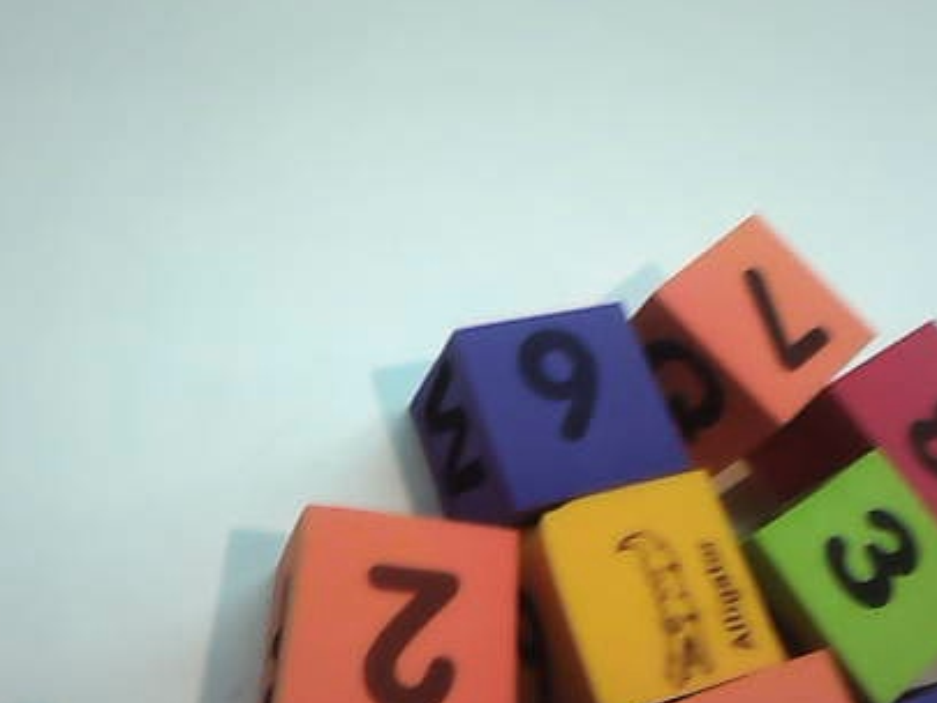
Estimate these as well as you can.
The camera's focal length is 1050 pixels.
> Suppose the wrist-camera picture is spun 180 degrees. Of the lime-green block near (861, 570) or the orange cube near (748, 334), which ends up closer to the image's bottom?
the orange cube
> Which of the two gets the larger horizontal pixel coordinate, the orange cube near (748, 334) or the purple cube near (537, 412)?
the orange cube
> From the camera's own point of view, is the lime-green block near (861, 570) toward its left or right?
right
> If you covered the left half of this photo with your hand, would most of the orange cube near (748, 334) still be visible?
yes
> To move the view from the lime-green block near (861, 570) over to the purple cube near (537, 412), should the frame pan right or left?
left
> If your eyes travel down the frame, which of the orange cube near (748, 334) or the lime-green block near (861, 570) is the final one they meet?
the lime-green block
